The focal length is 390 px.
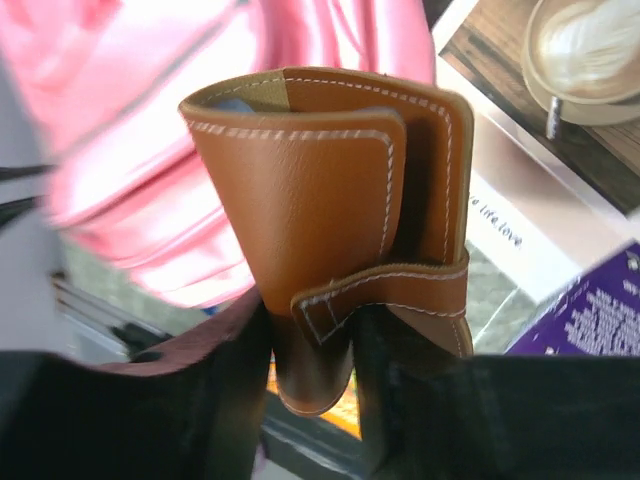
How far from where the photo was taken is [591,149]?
0.20 m

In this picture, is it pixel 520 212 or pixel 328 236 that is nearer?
pixel 328 236

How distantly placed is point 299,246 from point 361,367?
0.137 feet

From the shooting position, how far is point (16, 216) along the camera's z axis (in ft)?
0.94

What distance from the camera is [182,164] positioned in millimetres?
246

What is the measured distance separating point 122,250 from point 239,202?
24.3cm

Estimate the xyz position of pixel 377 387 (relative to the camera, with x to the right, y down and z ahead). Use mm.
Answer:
(10, 30, 78)

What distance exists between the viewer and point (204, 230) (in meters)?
0.27

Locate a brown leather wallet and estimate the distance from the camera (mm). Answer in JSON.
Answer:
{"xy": [329, 200], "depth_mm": 83}

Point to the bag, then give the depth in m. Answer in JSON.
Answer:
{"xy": [150, 150], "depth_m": 0.243}

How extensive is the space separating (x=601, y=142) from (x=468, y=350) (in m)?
0.14

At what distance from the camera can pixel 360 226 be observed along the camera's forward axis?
0.09 m

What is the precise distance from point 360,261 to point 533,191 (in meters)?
0.16

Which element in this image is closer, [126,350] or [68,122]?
[68,122]

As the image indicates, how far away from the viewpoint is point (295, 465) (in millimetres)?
469

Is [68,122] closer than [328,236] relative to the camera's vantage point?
No

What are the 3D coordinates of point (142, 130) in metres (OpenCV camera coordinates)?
(-0.117, -0.068, 0.246)

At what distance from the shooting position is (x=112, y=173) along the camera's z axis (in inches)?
9.85

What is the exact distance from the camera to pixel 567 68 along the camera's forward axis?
0.19 m
